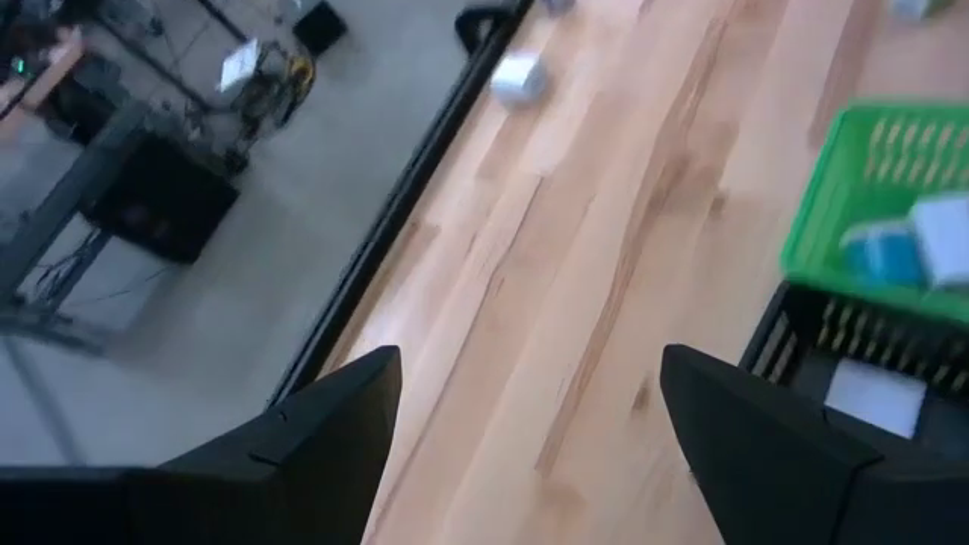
<question>Would rotating the camera to the left push the green basket near (894,159) further from the centre of view? Answer in JSON.</question>
<answer>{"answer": "yes"}</answer>
<question>Suppose a fan blew on the green basket near (894,159) from the side that faces the centre of the picture. Which way would it get pushed, right or left? Answer in JSON.</question>
<answer>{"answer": "right"}</answer>
